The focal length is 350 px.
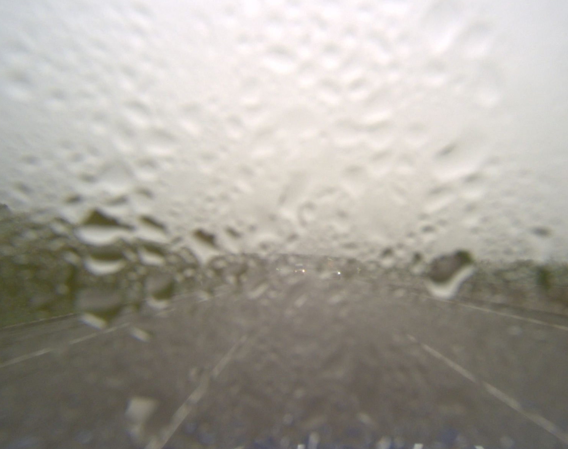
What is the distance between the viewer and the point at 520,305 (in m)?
10.7

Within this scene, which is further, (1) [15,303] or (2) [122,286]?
(2) [122,286]

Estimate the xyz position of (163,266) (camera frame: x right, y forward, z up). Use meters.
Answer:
(-12.03, 35.49, -4.43)

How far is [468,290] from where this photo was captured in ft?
47.2

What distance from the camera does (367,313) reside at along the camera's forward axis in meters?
11.6

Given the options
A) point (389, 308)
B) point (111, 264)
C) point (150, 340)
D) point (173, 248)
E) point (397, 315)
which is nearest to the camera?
point (150, 340)

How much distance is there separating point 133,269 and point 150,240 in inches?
1333

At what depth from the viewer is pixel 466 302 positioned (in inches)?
548

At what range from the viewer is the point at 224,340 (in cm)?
801

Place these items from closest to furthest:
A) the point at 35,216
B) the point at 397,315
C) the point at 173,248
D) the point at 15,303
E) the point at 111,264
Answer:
the point at 397,315
the point at 15,303
the point at 111,264
the point at 35,216
the point at 173,248

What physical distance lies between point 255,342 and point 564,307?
8467mm

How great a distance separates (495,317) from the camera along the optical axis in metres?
10.0

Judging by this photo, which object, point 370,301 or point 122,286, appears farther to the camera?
point 122,286

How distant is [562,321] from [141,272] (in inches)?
1093

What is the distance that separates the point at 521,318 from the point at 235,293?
16.9 meters

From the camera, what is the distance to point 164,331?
31.1ft

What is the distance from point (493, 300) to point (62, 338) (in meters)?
14.1

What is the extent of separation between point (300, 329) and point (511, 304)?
767cm

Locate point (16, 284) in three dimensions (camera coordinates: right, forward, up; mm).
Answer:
(-11967, 16018, -2791)

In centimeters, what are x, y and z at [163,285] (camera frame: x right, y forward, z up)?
(-1009, 2931, -523)

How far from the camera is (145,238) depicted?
60.2 m

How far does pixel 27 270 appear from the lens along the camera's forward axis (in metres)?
17.6

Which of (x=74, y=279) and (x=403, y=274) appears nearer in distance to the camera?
(x=74, y=279)
